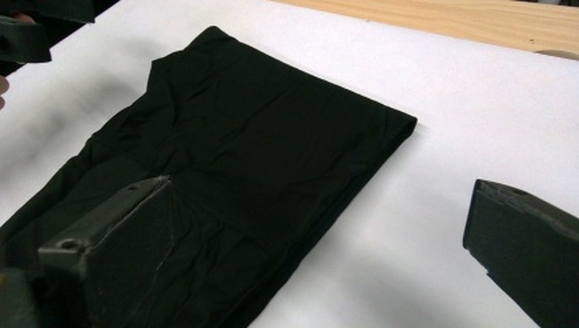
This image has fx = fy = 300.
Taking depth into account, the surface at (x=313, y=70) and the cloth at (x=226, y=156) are 10.9 centimeters apart.
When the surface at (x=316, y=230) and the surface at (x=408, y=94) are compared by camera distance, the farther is the surface at (x=408, y=94).
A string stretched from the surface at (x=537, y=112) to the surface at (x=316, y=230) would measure 15.5 centimeters.
